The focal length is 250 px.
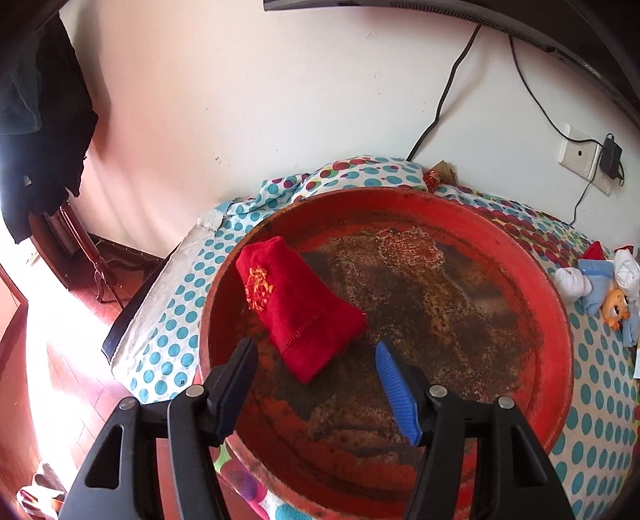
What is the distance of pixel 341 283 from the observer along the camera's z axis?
0.228m

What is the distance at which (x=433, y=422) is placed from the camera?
0.202ft

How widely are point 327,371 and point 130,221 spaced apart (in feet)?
4.032

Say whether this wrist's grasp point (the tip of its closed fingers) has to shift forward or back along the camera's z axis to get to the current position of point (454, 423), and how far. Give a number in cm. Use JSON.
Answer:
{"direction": "back", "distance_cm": 7.5}

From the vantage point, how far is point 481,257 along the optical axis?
24.3 cm

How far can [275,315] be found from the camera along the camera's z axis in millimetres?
156

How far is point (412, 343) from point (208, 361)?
0.152 m

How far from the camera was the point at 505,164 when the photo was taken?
30.5 cm

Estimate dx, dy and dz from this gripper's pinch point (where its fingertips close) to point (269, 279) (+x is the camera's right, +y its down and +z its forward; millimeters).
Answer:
(-30, -33, 29)

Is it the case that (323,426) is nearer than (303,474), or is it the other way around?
(303,474)

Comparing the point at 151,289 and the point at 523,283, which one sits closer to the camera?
the point at 523,283

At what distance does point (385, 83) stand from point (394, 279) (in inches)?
12.97

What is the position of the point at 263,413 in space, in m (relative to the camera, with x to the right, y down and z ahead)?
(-0.037, 0.095, 0.149)

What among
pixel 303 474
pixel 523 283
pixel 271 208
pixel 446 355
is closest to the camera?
pixel 303 474

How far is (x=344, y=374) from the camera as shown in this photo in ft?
0.553

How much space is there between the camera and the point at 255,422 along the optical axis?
0.455 feet

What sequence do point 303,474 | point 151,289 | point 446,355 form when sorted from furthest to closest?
point 151,289
point 446,355
point 303,474

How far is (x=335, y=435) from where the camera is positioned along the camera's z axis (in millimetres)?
138

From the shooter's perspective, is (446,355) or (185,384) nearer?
(446,355)

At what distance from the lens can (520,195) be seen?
325 millimetres

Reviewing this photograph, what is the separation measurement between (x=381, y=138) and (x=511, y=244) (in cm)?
28.7

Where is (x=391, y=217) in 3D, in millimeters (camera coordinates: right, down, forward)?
(93, -74, 291)

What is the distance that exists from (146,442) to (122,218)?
134.0cm

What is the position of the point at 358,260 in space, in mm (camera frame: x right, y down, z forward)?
(43, -16, 248)

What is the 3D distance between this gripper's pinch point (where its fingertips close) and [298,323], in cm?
2.6

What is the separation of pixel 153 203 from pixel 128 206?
0.253 m

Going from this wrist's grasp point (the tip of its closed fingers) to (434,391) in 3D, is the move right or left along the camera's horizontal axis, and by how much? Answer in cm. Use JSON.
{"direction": "right", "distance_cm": 4.1}
